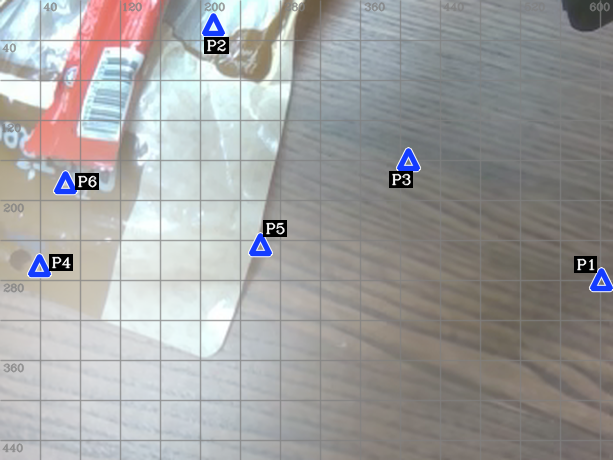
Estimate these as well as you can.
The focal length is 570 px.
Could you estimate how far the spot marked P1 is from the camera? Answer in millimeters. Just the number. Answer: 201
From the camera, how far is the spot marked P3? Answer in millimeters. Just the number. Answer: 214
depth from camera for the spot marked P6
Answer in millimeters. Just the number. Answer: 192
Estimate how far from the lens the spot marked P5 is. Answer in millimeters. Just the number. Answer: 205
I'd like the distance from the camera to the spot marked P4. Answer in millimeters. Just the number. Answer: 198
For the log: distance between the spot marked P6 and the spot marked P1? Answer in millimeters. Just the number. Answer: 189
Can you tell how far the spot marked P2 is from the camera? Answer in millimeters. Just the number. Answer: 214
